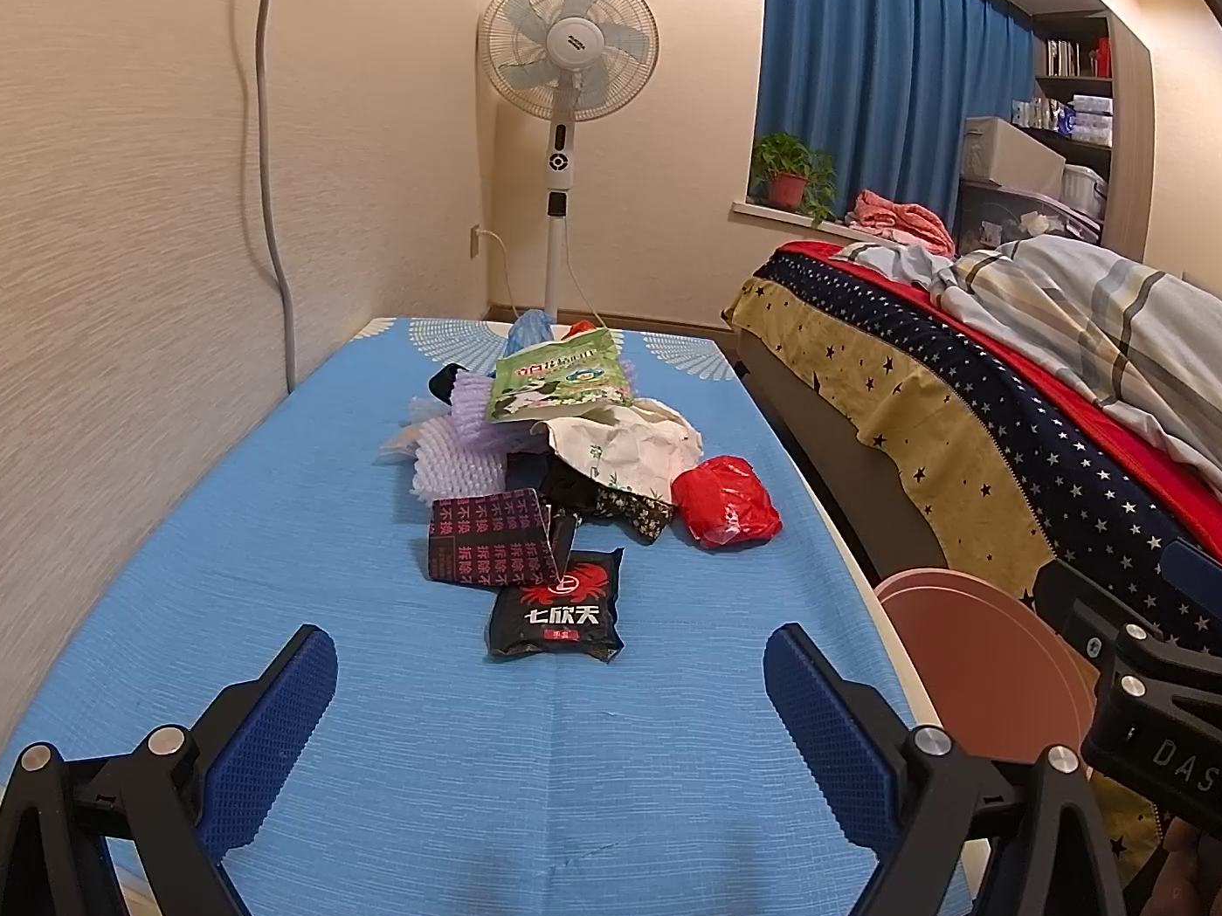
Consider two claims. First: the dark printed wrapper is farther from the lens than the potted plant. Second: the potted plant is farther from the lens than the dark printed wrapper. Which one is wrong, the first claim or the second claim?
the first claim
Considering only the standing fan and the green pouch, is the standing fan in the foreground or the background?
the background
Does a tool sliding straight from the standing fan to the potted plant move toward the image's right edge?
yes
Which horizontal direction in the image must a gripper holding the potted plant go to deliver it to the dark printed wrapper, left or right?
left
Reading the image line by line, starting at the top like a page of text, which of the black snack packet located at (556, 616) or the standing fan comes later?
the black snack packet
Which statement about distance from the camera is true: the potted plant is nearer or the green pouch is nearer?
the green pouch is nearer
